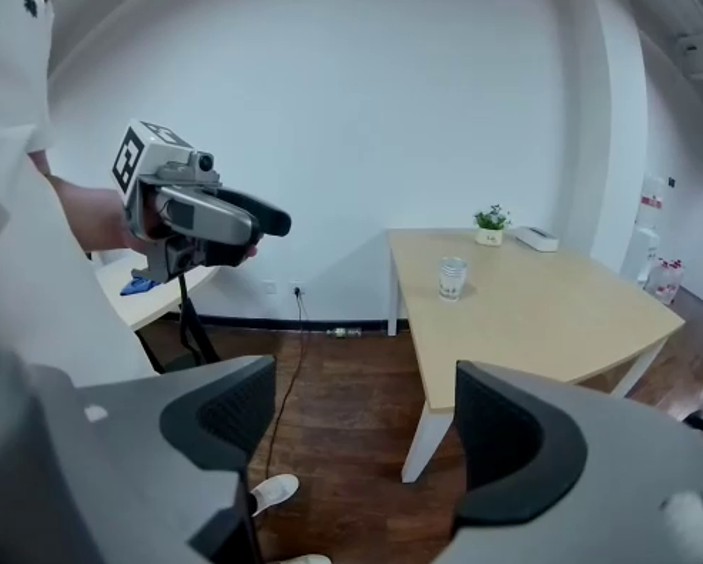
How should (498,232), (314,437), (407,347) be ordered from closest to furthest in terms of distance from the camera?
(498,232) → (314,437) → (407,347)

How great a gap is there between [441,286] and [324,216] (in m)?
0.831

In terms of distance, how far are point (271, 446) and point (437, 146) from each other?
1.717m

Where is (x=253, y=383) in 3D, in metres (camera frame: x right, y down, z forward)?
(-0.037, 0.039, 0.075)

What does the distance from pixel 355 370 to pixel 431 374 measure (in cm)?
100.0

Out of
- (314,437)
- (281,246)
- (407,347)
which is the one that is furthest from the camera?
(407,347)

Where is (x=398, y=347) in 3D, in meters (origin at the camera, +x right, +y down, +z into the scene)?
(0.314, 0.447, 1.423)

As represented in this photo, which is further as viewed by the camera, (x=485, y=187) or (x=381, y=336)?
(x=381, y=336)

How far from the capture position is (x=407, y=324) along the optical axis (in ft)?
4.924

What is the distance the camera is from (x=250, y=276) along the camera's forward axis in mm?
1402

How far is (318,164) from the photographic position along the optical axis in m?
1.035

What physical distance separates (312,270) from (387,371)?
2.534 feet

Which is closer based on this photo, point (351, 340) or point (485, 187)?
point (485, 187)

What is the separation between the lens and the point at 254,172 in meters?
1.070

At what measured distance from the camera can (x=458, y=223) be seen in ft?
3.685

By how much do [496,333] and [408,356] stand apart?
99.5 centimetres

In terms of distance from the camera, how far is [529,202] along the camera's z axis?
1.008 m

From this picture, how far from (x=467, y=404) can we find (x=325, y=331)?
153.8 cm

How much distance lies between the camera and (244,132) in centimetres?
96.2

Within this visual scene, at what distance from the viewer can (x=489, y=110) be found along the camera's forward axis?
79.7 centimetres

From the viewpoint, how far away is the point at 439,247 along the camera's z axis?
2.973 ft

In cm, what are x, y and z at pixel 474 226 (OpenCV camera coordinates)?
(71.8, -31.4, 112.2)

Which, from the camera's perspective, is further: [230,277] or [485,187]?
[230,277]
